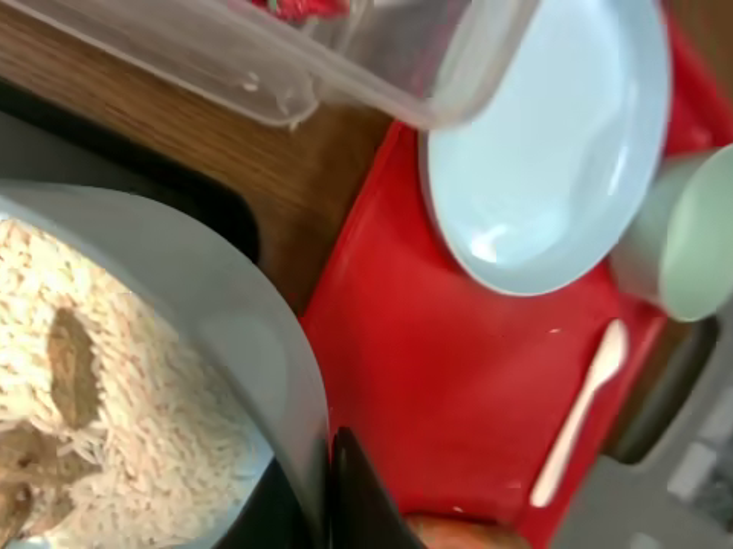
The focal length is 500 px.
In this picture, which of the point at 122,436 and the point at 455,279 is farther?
the point at 455,279

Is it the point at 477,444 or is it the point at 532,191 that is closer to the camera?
the point at 532,191

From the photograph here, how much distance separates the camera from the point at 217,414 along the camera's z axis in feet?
0.337

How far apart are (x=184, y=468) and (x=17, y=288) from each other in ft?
0.170

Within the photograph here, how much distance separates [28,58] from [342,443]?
0.573 feet

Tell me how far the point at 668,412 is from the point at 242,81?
0.434 m

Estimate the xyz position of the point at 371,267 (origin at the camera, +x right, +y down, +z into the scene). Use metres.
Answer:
(0.002, -0.004, 0.262)

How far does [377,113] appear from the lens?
24.2 centimetres

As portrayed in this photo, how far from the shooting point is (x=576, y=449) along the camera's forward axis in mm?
405

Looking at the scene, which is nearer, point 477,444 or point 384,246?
point 384,246

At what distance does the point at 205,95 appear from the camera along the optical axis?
19.6 cm

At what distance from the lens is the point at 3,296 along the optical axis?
0.311 feet

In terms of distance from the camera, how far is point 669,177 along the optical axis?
0.321 metres

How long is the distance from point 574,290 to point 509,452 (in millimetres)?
126

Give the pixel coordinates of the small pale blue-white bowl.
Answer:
(219, 305)

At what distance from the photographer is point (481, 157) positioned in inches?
10.91

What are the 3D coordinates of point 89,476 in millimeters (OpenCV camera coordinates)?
(-60, 44, 101)

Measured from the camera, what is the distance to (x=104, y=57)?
17.5 cm
